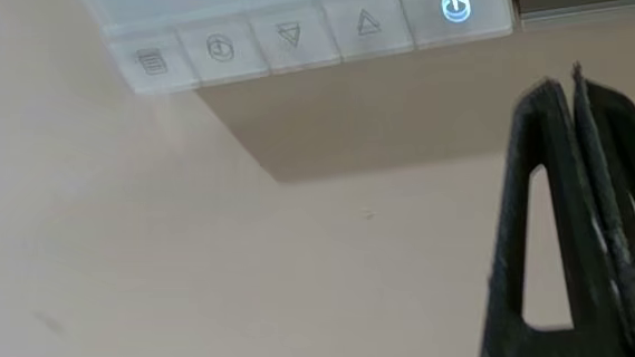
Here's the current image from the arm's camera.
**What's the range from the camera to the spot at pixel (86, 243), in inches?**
8.9 in

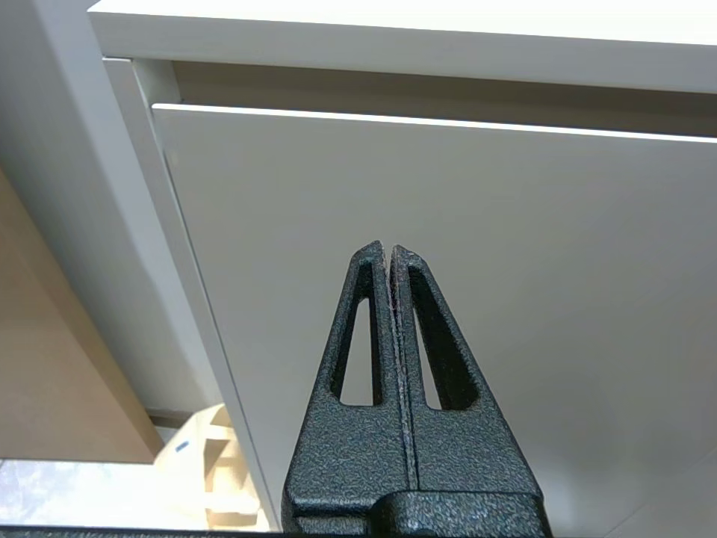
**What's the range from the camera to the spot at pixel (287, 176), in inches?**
8.8 in

